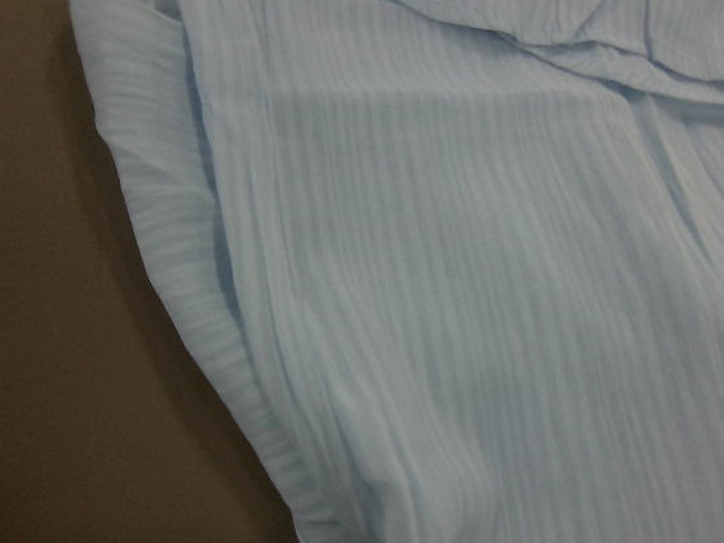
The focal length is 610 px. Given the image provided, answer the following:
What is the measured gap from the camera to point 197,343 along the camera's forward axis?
0.17 meters

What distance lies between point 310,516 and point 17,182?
12.4 cm

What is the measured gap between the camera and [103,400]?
16.3 centimetres

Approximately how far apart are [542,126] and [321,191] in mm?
85

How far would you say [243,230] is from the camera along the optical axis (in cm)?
17.6

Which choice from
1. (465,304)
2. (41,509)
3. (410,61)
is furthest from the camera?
(410,61)

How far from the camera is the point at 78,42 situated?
0.589ft

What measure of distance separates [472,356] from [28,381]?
123 millimetres

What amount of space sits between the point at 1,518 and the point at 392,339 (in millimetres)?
109

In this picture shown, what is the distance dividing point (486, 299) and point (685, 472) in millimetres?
82

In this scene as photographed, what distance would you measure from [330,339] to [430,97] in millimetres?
95

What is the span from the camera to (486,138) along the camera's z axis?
0.696 ft

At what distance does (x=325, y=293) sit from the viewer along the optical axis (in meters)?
0.18

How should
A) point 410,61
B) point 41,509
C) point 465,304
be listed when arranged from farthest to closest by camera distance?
point 410,61 → point 465,304 → point 41,509

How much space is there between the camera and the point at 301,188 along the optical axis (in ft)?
0.63

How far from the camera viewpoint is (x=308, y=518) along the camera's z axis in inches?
6.25

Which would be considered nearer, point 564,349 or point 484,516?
point 484,516

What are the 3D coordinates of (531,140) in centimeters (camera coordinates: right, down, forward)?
(6.0, -4.7, 21.6)

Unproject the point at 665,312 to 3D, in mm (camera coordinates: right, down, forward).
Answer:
(102, 14, 202)

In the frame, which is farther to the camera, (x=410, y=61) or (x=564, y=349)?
(x=410, y=61)

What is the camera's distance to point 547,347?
0.19 metres

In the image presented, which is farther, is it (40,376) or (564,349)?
(564,349)

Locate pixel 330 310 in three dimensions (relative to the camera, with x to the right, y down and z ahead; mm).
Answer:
(-9, 11, 178)
